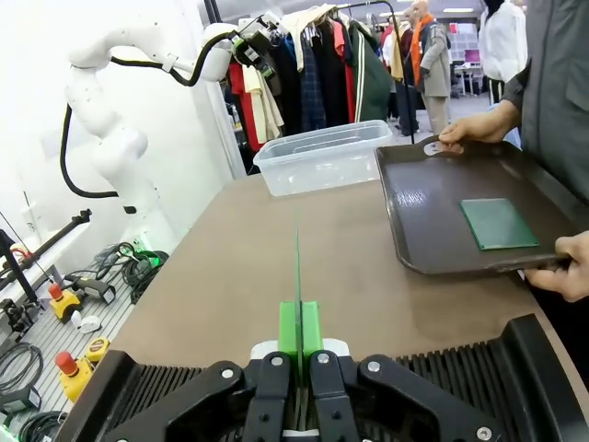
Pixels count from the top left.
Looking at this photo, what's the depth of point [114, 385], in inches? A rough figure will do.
12 inches.
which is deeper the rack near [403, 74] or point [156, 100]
The rack near [403, 74].
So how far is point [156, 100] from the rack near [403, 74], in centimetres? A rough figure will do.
243 centimetres.
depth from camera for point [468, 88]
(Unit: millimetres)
6236 millimetres.
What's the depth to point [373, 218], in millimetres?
597 millimetres.
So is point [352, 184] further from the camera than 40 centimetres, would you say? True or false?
True.
